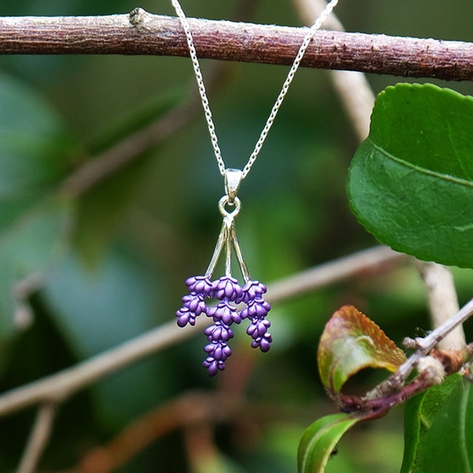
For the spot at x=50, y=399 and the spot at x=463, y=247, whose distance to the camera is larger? the spot at x=50, y=399
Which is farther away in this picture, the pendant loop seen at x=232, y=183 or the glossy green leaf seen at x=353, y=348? the pendant loop
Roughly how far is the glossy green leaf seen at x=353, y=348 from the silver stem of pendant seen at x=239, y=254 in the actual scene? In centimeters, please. approx. 3.5 centimetres
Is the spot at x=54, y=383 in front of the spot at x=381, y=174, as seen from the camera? no
